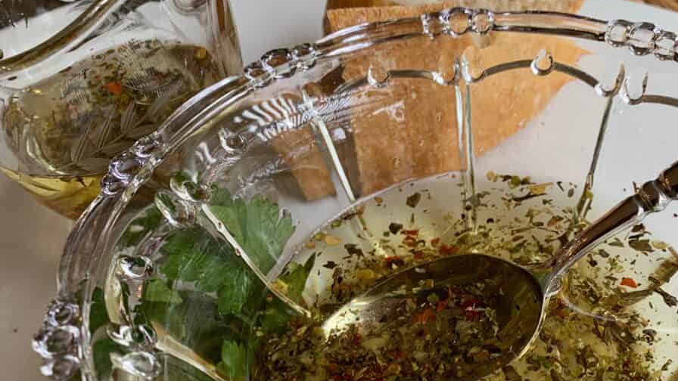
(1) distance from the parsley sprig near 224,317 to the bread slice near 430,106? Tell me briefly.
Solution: roughly 7.5 centimeters
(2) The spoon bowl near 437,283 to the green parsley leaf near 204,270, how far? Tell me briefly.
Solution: Around 5.7 centimeters, point to point.
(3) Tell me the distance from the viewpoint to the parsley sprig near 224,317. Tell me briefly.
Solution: Depth: 27.3 centimeters.
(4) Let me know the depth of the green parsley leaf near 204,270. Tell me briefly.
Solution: Approximately 27.1 centimeters.
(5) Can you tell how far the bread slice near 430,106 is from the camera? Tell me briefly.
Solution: Looks like 30.2 centimeters.
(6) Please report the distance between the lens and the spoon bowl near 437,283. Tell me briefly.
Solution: Estimated at 29.5 centimeters.
